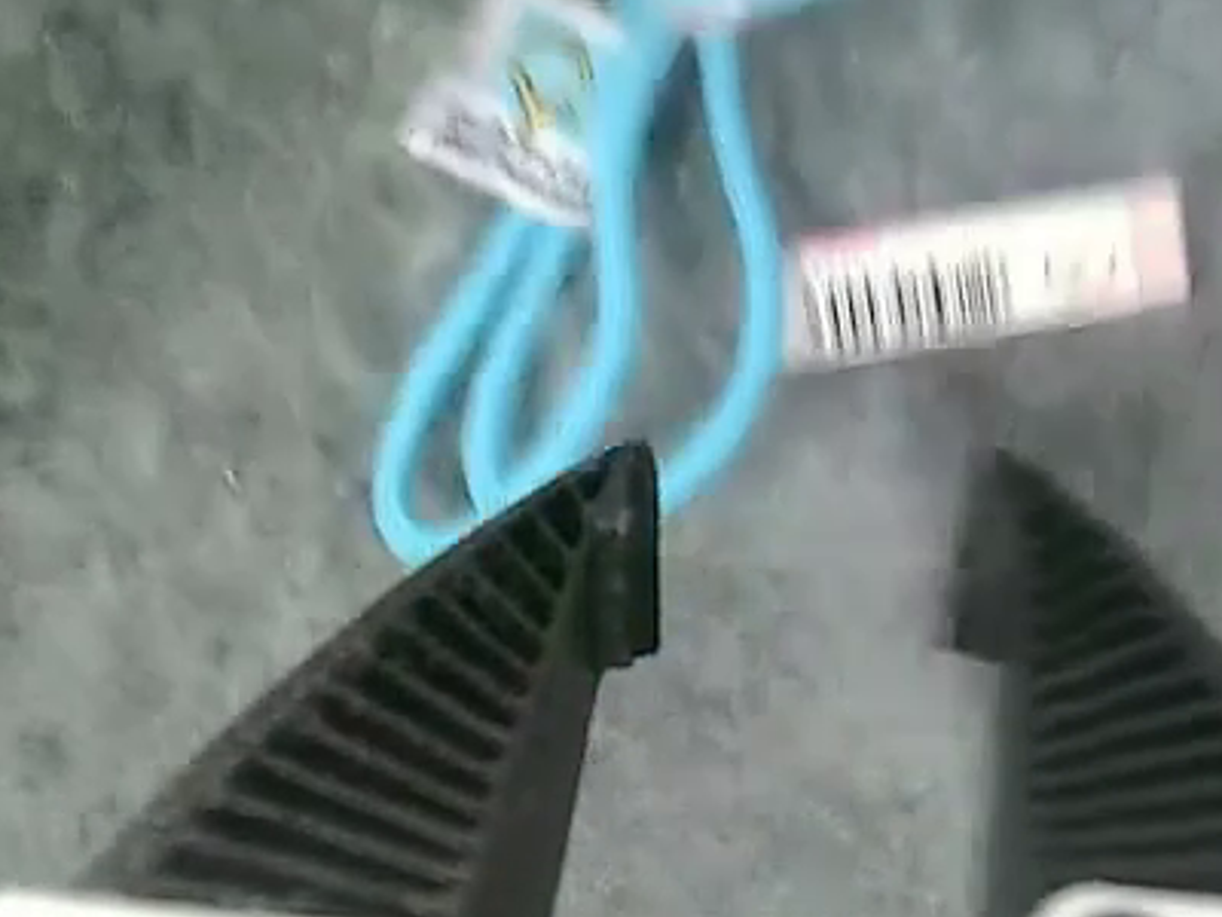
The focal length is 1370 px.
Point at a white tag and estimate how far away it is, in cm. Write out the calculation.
Position in the image: (991, 273)
Edges: (788, 309), (1182, 239)
Apparent size = √((1182 − 788)² + (309 − 239)²) = 400 px
Physical size ≈ 5.6 cm
Distance = focal length × physical size / apparent size = 1370 × 5.6 / 400 = 19.2 cm
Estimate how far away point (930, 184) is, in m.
0.198
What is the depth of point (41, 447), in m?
0.190
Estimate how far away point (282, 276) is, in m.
0.192
